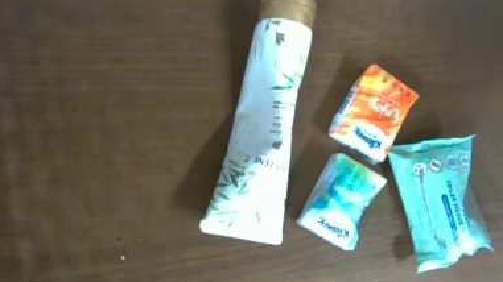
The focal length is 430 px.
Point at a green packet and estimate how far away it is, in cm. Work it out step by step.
Position in the image: (429, 162)
Edge pixels: (430, 141), (451, 264)
Size in pixels = √((451 - 430)² + (264 - 141)²) = 125 px
Real size ≈ 11.5 cm
Distance from the camera = focal length × real size / size in pixels = 430 × 11.5 / 125 = 39.6 cm
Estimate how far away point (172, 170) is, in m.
0.370
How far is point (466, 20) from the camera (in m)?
0.440
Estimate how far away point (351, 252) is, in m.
0.401
